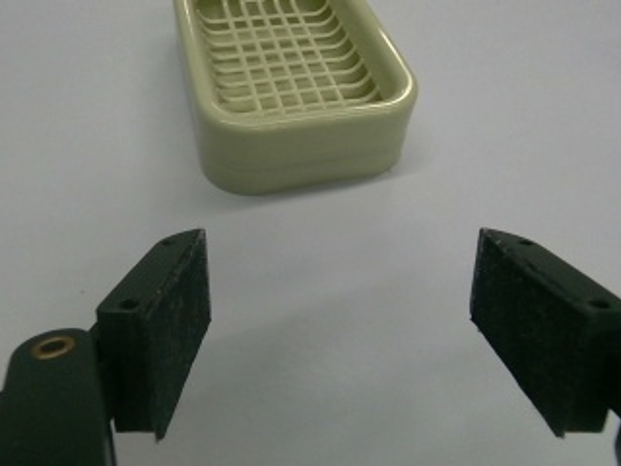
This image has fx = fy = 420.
**From the camera, how far is the dish near [294, 88]?**
0.176 m

**Report the depth value at the spot at pixel [344, 103].**
0.174 m

**If I'm looking through this camera, how far away is the spot at pixel [243, 327]?**
0.133 m

**In terms of distance to the camera, which is greater: the spot at pixel [311, 218] or the spot at pixel [373, 356]?**
the spot at pixel [311, 218]

**Which is further into the scene, the spot at pixel [534, 61] or the spot at pixel [24, 237]?**
the spot at pixel [534, 61]

**how far apart the dish near [294, 88] and the spot at pixel [373, 356]**
0.112 m

**What's the z-distance of the spot at pixel [563, 216] from the camera?**
0.172 m

**How far from the spot at pixel [563, 216] is the spot at pixel [534, 61]?**
0.109 m

